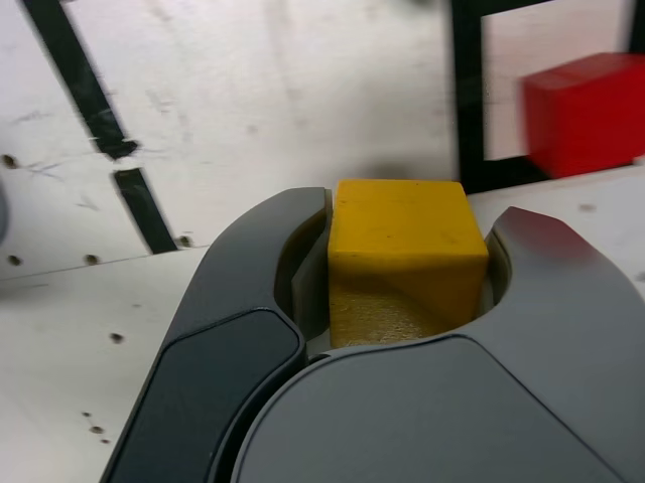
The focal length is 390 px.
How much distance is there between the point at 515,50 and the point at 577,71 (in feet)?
0.091

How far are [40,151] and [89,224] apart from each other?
4.7 centimetres

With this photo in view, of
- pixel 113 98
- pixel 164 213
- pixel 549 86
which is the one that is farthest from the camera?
pixel 164 213

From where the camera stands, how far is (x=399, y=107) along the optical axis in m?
0.191

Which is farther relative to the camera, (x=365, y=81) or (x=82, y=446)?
(x=82, y=446)

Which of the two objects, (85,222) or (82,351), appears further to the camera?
(82,351)

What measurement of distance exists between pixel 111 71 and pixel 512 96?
194 mm

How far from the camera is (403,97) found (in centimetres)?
18.9

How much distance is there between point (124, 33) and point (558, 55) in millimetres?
200

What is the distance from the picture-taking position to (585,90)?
0.512 ft

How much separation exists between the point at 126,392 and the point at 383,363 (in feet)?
1.019

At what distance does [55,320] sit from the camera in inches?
10.84

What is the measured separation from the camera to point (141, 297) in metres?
0.260

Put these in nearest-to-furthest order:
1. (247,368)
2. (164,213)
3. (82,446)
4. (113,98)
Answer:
(247,368) < (113,98) < (164,213) < (82,446)

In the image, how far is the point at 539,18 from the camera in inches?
6.67

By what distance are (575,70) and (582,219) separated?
3.29 inches

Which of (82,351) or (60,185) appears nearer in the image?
(60,185)

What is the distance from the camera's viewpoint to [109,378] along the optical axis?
301 mm

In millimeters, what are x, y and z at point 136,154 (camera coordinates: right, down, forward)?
(-99, -47, 211)

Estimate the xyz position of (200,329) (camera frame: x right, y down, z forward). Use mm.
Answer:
(-23, 17, 74)

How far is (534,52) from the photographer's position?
176 millimetres

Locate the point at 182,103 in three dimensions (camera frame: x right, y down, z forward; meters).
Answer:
(-0.068, -0.070, 0.196)

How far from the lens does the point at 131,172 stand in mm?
217
